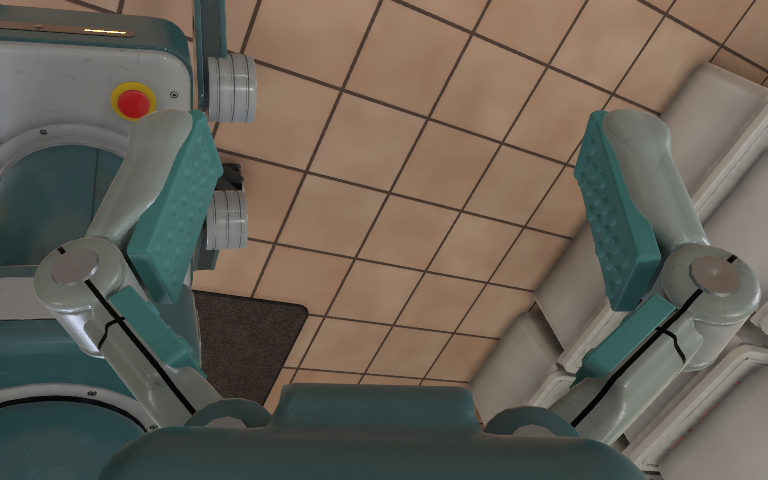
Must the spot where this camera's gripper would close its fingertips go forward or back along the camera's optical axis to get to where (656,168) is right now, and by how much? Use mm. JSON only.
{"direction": "back", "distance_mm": 19}

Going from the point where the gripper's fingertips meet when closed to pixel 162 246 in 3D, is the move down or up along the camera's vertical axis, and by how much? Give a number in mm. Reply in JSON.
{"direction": "down", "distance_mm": 21}

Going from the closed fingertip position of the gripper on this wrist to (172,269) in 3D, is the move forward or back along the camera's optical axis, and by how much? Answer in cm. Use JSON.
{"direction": "back", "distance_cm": 1.8}

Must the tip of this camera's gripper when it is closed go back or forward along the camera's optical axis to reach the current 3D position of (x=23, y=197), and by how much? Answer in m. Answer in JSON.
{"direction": "forward", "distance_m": 0.484}

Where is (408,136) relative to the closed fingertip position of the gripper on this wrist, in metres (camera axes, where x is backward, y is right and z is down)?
(-1.263, 0.053, -0.213)

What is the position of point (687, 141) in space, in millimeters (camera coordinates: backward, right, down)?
(-1481, 732, -237)

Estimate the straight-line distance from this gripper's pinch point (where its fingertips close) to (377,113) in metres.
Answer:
1.230

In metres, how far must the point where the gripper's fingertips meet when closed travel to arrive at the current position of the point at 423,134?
1.293

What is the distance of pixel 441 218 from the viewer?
5.120 feet

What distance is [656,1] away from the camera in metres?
1.364

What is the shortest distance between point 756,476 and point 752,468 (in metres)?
0.016

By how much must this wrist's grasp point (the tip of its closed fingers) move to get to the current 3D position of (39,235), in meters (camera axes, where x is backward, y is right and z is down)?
(-0.432, -0.311, 0.016)

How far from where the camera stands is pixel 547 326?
6.113 feet

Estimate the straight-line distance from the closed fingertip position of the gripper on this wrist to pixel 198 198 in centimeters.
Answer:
3.9

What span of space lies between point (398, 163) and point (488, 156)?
0.231m

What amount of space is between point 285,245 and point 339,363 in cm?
48.0

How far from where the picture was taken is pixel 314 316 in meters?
1.636

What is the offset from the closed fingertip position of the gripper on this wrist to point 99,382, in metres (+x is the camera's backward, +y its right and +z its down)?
(-0.302, -0.197, 0.117)

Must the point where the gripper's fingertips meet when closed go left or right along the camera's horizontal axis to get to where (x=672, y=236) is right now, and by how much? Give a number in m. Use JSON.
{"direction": "right", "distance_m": 0.040}

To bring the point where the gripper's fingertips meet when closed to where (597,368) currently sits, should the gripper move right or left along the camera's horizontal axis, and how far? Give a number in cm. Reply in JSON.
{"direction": "right", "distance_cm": 2.5}
